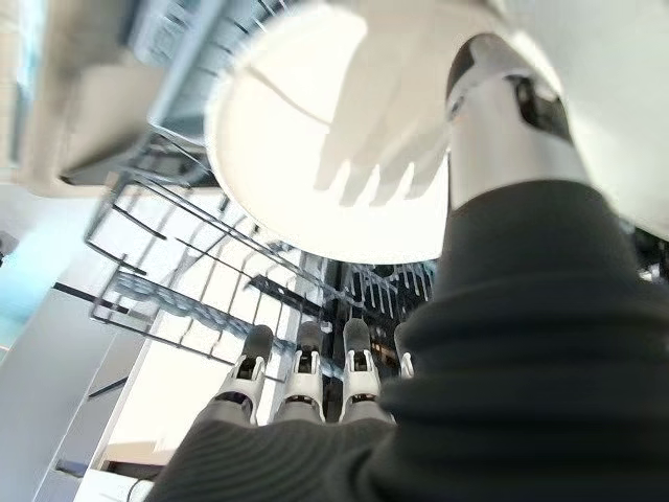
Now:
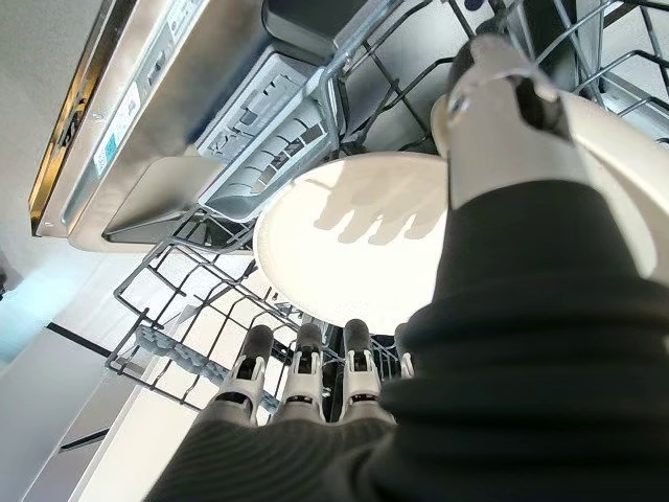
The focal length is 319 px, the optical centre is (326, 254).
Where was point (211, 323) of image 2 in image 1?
[199, 267]
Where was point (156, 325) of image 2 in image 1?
[138, 271]
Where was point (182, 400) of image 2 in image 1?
[178, 344]
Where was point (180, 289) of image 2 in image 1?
[158, 232]
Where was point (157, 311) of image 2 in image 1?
[136, 256]
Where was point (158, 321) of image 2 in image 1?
[139, 267]
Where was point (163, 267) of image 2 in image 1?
[134, 208]
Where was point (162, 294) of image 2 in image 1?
[139, 238]
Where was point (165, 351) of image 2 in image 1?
[148, 297]
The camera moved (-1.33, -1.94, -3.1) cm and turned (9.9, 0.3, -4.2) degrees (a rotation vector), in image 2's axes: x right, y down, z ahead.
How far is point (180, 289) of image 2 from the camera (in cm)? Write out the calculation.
Same point in image 1: (158, 232)
Lens distortion: small
With the camera's turn undone = (158, 232) rotated by (-9.9, -0.3, 4.2) degrees = (156, 275)
Parallax in x = 156 - 180 = -24 px
Pixels from centre = 156 - 326 = -170 px
Depth = (focal length · move right - pixels from centre · move ahead) / parallax = (319 · (-1.33) - (-170) · (-3.1)) / (-24) = (-424.27 - 527) / (-24) = -951.27 / (-24) = 39.6 cm
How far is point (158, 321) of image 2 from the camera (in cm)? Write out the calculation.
Same point in image 1: (139, 267)
Lens distortion: small
With the camera's turn undone = (139, 267) rotated by (-9.9, -0.3, 4.2) degrees = (131, 309)
Parallax in x = 131 - 158 = -27 px
Pixels from centre = 131 - 326 = -195 px
Depth = (focal length · move right - pixels from centre · move ahead) / parallax = (319 · (-1.33) - (-195) · (-3.1)) / (-27) = (-424.27 - 604.5) / (-27) = -1028.77 / (-27) = 38.1 cm
